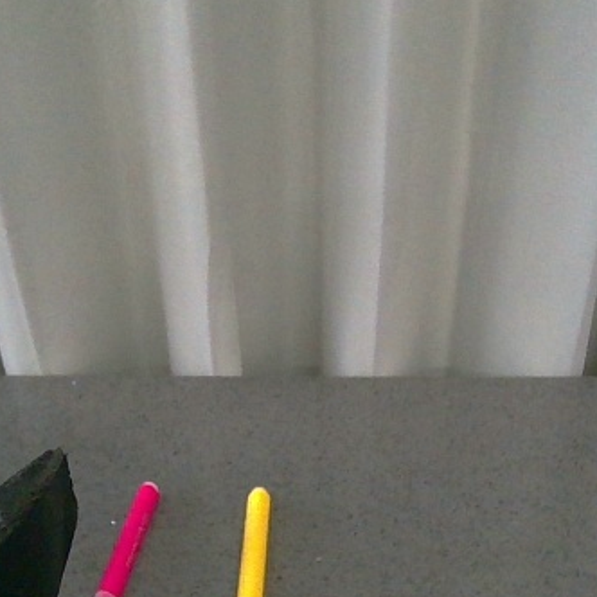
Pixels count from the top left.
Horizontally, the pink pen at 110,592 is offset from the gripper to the left.
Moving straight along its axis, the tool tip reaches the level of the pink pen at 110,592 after 8in.
